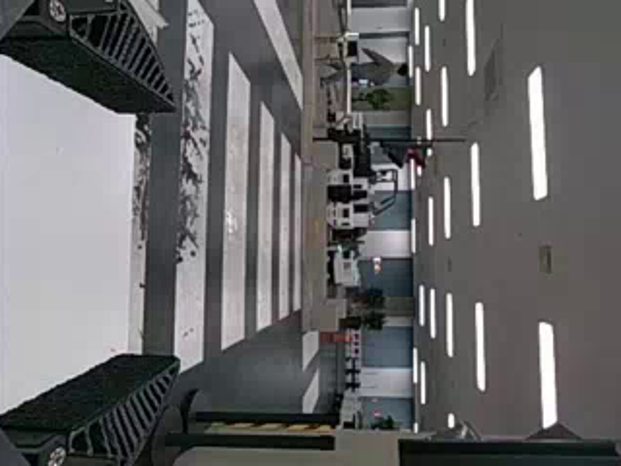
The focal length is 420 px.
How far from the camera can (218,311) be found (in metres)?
3.02

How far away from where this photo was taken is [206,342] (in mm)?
2805

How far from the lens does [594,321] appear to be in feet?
9.62

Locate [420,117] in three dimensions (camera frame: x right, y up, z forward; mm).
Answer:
(2926, 3079, 11057)

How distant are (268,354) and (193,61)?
2994 mm

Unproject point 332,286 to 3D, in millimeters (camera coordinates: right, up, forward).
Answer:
(531, -1247, 9850)

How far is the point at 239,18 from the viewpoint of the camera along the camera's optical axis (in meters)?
3.50

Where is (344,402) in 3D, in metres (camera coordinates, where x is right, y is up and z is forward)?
(0.943, -4.677, 11.554)

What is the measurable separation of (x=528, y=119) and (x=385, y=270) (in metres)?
9.53

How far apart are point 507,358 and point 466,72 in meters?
4.52

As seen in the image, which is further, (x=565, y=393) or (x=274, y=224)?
(x=274, y=224)

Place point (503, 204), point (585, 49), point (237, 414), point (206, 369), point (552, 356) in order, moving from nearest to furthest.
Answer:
point (237, 414)
point (206, 369)
point (585, 49)
point (552, 356)
point (503, 204)

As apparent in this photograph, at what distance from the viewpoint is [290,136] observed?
561.5 centimetres

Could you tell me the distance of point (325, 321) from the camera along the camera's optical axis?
6.60 metres

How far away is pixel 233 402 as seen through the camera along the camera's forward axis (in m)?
3.33

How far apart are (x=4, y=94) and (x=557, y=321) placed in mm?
4060

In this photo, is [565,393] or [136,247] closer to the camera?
[136,247]

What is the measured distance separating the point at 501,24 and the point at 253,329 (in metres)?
4.62

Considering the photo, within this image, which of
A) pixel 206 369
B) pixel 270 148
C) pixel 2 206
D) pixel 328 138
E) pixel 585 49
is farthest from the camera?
pixel 328 138

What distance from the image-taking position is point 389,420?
1013.9cm

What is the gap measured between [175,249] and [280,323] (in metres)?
2.80

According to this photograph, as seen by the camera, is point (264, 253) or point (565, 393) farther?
point (264, 253)

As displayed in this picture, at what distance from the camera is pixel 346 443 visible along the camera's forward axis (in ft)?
8.24
